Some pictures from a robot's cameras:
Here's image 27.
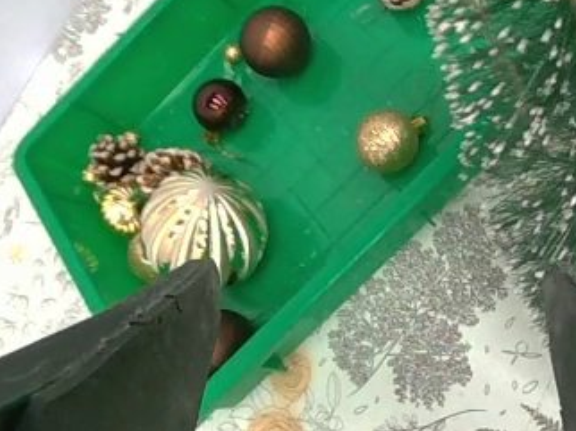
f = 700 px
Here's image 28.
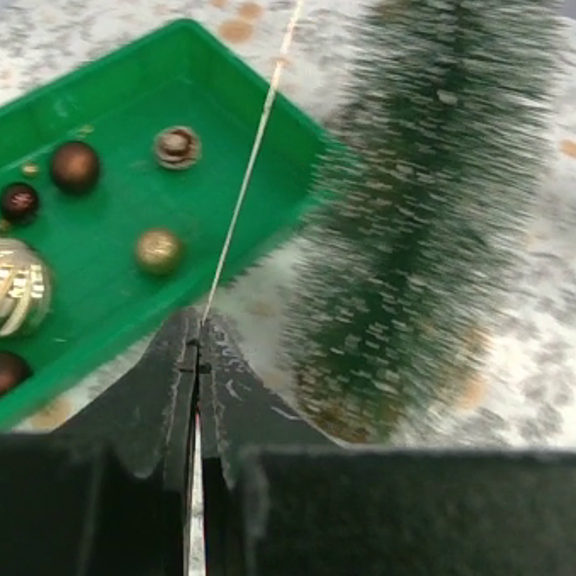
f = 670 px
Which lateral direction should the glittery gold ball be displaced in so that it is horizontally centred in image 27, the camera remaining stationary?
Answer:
Left.
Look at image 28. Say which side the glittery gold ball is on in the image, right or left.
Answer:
Left.
